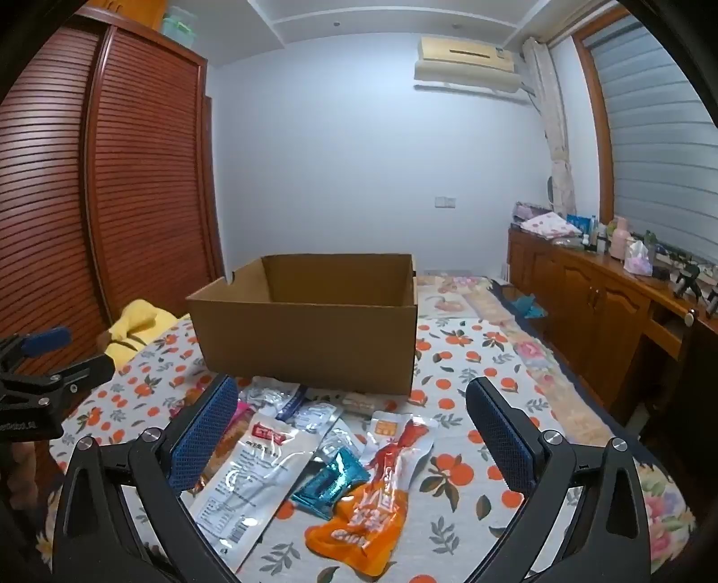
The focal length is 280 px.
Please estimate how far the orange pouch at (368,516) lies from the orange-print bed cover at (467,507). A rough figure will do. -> Roughly 9 centimeters
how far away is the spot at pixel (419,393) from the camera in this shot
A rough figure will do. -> Roughly 32 centimeters
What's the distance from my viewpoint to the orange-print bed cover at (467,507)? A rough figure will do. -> Roughly 17 centimeters
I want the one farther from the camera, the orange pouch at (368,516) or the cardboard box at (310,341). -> The cardboard box
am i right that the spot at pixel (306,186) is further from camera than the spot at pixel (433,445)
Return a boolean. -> True
